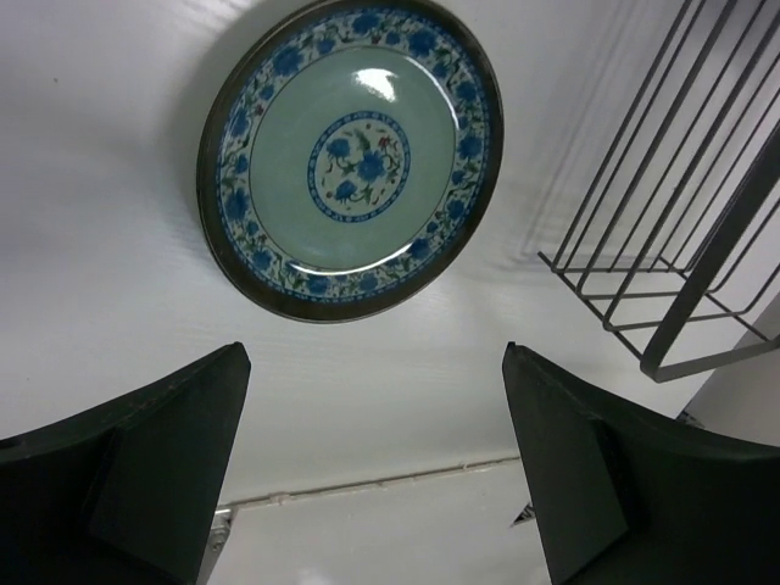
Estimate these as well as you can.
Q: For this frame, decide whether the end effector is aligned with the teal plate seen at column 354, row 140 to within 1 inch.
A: Yes.
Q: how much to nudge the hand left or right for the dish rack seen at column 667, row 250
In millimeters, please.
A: Right 257 millimeters.
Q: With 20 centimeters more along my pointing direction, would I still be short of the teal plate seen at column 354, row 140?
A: No.
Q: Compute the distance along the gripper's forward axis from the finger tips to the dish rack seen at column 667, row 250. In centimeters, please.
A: 22.4 centimeters.
